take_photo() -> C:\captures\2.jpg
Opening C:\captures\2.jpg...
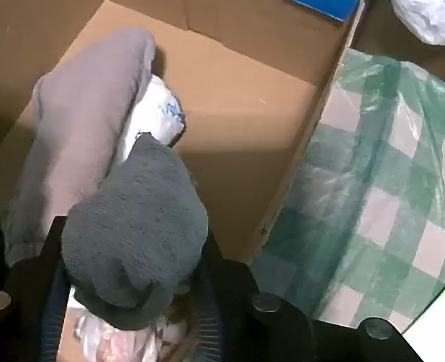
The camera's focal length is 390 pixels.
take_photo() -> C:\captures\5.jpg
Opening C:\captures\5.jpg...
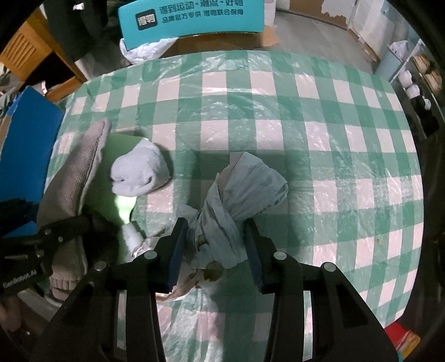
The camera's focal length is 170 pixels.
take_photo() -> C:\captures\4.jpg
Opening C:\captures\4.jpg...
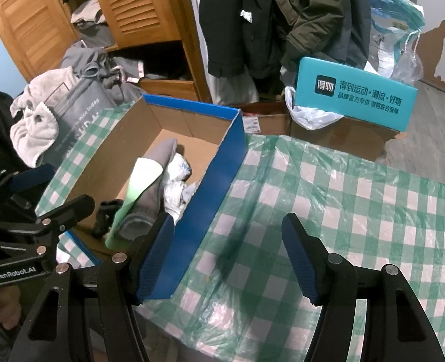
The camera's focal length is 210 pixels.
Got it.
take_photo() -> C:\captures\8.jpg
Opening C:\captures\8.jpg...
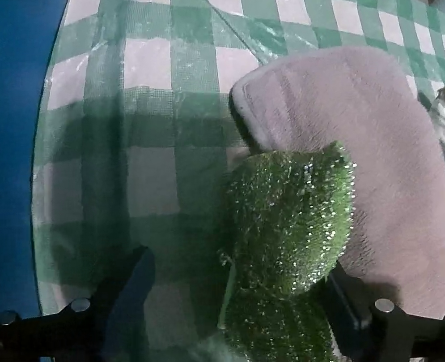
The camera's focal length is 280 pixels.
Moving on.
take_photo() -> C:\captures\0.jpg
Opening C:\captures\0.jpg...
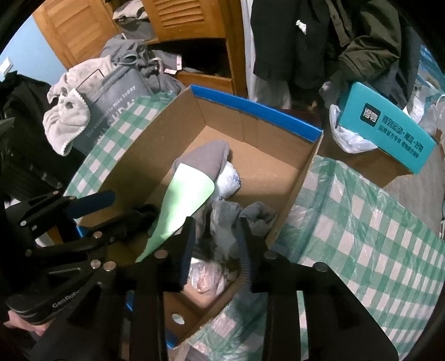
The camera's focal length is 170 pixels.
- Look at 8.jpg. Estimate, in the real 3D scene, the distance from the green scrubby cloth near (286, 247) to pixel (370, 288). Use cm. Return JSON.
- {"answer_cm": 4.3}
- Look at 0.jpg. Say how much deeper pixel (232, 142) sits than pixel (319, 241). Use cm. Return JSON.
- {"answer_cm": 11.4}
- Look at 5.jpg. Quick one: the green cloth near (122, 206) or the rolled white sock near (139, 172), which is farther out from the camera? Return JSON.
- {"answer": "green cloth"}
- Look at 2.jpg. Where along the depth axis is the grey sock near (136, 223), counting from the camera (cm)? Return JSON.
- {"answer_cm": 8.7}
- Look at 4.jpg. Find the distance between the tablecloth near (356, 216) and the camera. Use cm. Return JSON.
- {"answer_cm": 30.4}
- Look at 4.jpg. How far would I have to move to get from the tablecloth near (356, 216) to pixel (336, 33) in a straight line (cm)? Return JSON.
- {"answer_cm": 42.9}
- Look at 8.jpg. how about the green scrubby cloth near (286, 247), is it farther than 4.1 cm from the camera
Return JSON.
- {"answer": true}
